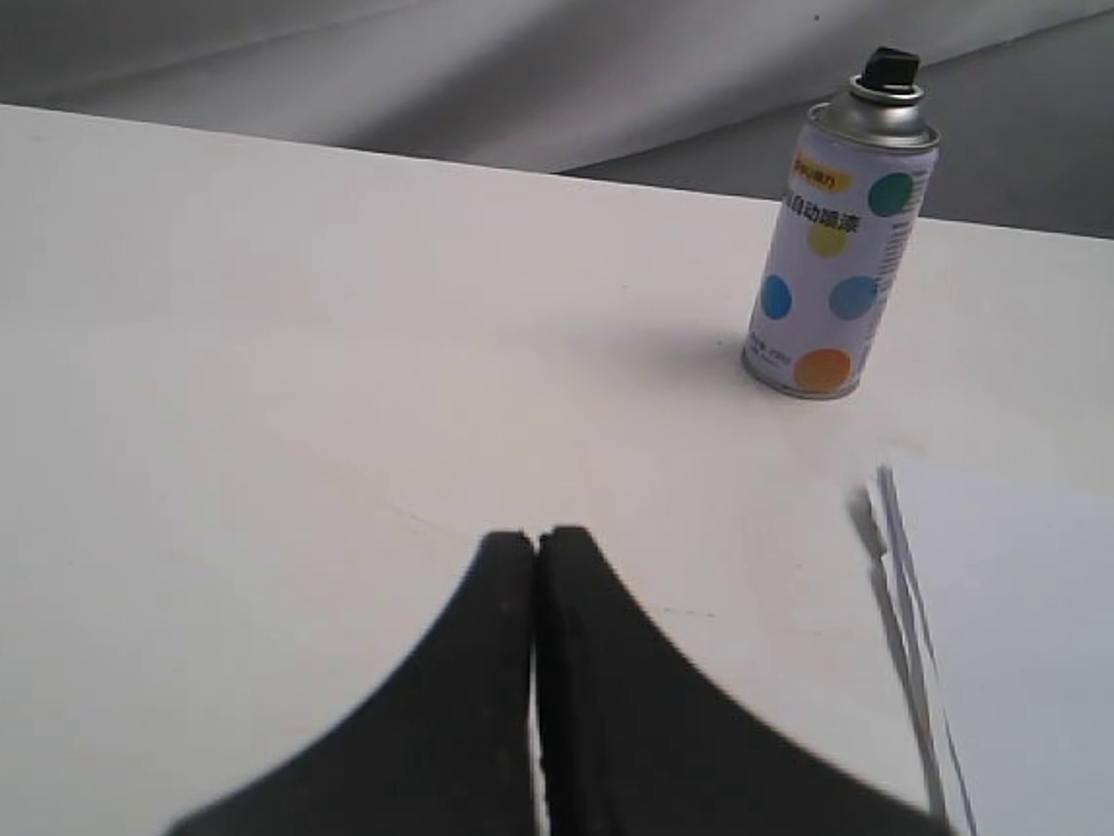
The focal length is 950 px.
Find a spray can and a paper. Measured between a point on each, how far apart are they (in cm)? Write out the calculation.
Spray can: pixel (868, 148), depth ≈ 40.6 cm
Paper: pixel (1019, 594), depth ≈ 36.6 cm
Offset in the image plane ≈ 18.4 cm
Depth offset = 40.6 - 36.6 = 4.0 cm
Total distance = sqrt(offset in the image plane^2 + depth offset^2) = sqrt(18.4^2 + 4.0^2) = 18.8 cm
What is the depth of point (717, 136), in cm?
92.8
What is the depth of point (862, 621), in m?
0.353
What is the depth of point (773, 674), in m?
0.329
